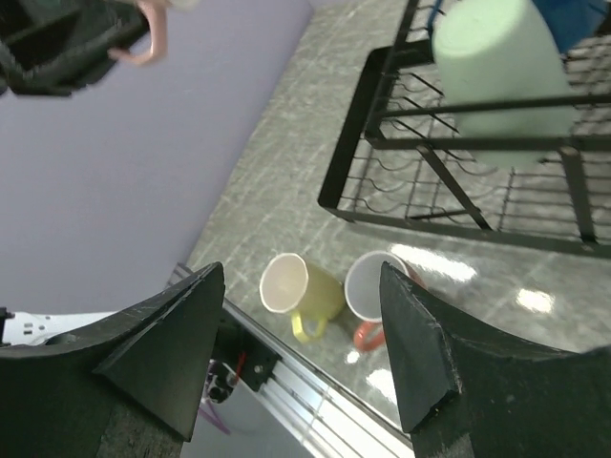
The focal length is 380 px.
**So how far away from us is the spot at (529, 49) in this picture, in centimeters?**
20.8

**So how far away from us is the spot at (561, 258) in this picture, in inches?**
16.3

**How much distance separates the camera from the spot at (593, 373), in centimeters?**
3.9

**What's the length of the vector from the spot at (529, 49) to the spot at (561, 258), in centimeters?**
29.1

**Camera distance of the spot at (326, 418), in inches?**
20.1

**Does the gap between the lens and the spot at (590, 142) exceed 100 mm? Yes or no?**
Yes

